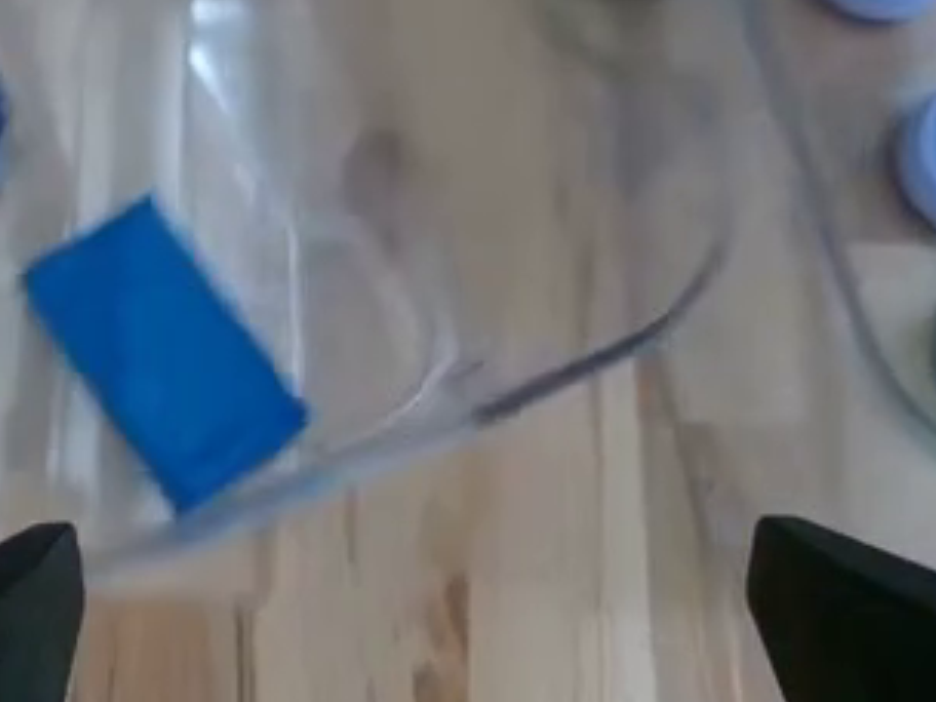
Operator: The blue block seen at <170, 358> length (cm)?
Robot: 6.2 centimeters
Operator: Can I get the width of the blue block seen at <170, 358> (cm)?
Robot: 3.3 centimeters
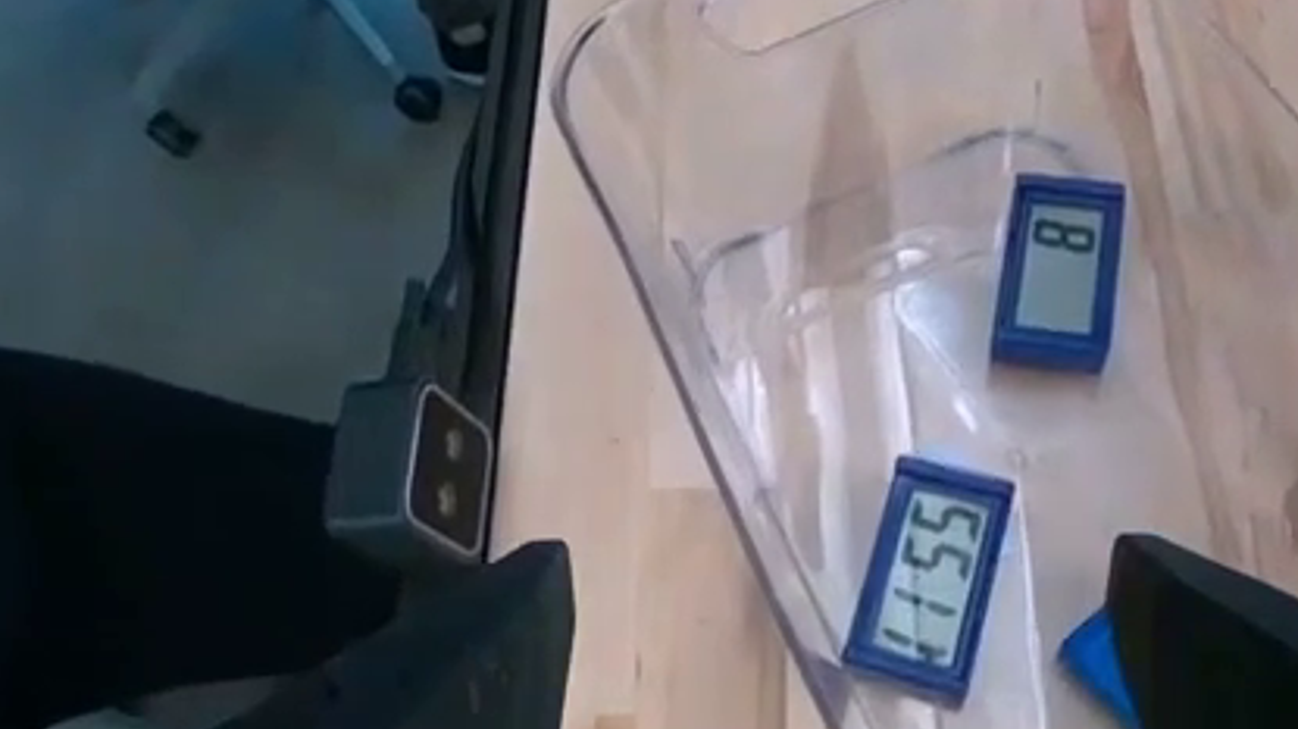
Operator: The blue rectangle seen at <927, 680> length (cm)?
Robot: 6.2 centimeters
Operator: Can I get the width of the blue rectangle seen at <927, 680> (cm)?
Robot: 3.3 centimeters
